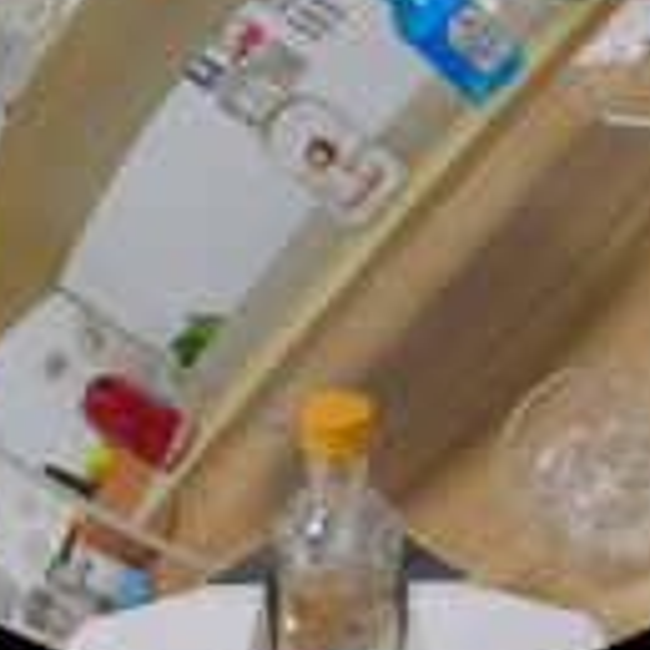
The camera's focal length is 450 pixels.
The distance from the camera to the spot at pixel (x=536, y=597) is 17.4 cm.
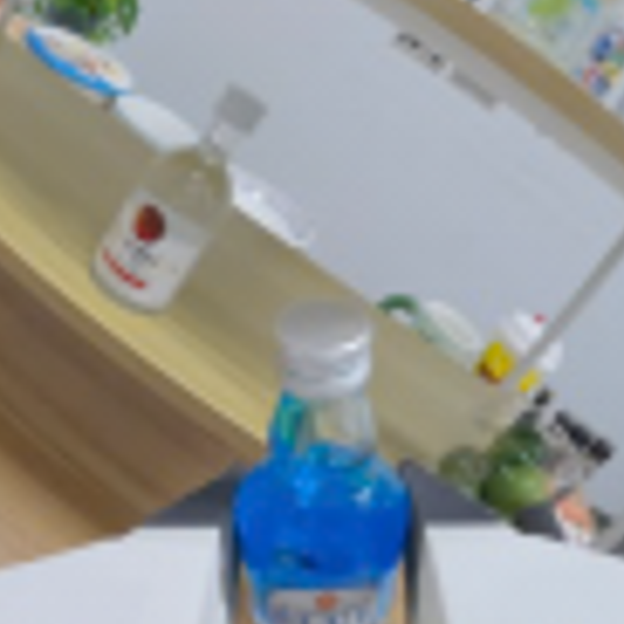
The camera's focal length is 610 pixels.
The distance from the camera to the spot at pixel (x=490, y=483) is 23.2 cm.
